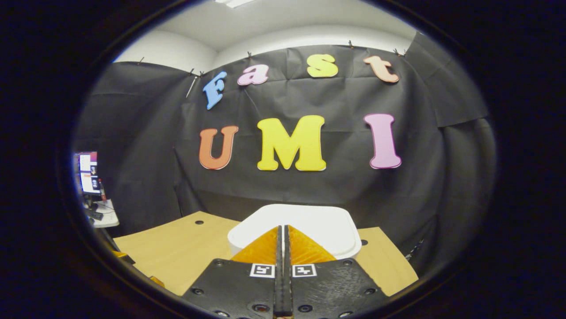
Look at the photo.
Camera-wise, the surface at x=271, y=233 or the surface at x=353, y=93, which is closer?
1. the surface at x=353, y=93
2. the surface at x=271, y=233
2.

For this image, determine the depth of the surface at x=229, y=262.
1. 0.014 m
2. 0.024 m
3. 0.039 m
4. 0.066 m
4.

Need the farther of the surface at x=318, y=71 and the surface at x=302, y=261 from the camera.
1. the surface at x=318, y=71
2. the surface at x=302, y=261
1.

Depth ordering question: the surface at x=217, y=200 in front of the surface at x=388, y=178 relative to the camera?
1. Yes
2. No
2.

how far away is the surface at x=318, y=71 from the surface at x=229, y=262
1. 0.947 m
2. 0.580 m
1.

Measure the straight-line distance from the surface at x=271, y=233 to the surface at x=353, y=93.
1. 0.786 m
2. 1.319 m
1.

